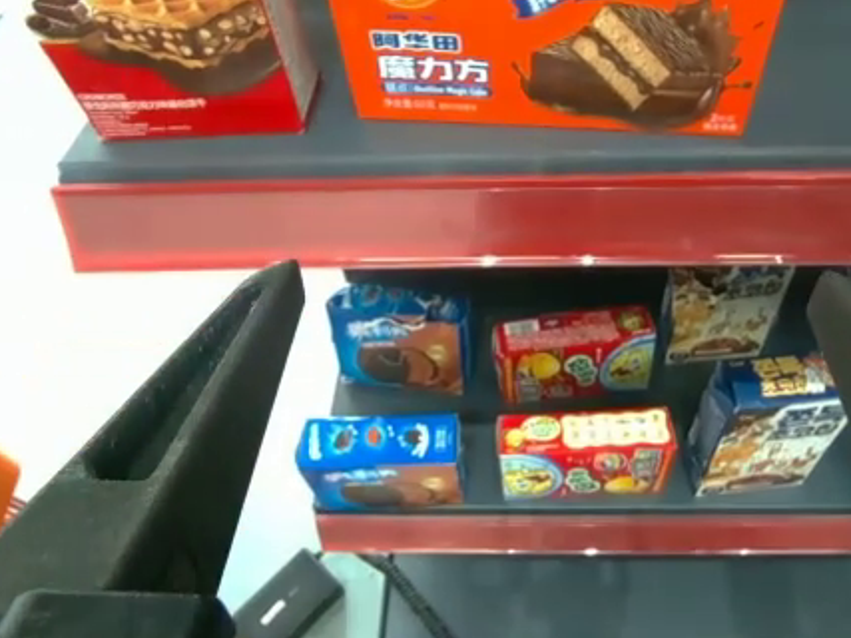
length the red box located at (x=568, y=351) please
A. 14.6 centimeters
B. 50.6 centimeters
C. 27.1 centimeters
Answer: A
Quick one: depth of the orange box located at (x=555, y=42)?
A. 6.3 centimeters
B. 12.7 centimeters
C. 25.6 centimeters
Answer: C
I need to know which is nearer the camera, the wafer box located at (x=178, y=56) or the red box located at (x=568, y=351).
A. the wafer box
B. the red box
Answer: A
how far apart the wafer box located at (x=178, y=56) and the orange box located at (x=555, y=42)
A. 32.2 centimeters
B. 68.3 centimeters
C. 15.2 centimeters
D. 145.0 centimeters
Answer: C
